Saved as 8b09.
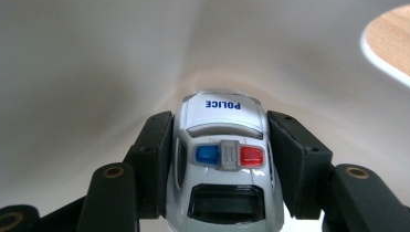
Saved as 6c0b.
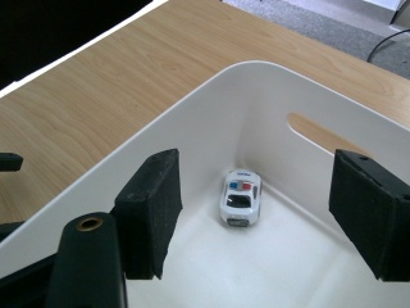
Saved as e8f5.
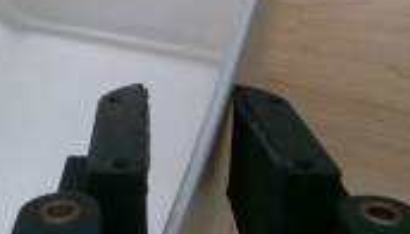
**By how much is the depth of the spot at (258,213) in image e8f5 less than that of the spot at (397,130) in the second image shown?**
83 millimeters

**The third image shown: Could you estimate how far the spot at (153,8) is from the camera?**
273 millimeters

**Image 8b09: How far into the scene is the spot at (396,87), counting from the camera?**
158 millimeters

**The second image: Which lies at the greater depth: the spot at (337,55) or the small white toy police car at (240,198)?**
the spot at (337,55)

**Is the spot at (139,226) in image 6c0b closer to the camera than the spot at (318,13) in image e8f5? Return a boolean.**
true

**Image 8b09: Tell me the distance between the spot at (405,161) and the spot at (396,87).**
47 millimeters

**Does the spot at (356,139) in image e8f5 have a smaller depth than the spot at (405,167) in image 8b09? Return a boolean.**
false

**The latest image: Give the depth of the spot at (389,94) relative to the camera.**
272 millimeters

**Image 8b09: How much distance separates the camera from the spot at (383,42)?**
163 millimeters

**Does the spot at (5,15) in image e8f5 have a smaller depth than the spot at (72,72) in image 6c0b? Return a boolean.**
true

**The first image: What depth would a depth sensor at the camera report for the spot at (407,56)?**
162 millimeters

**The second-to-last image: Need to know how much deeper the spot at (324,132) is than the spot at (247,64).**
136 millimeters

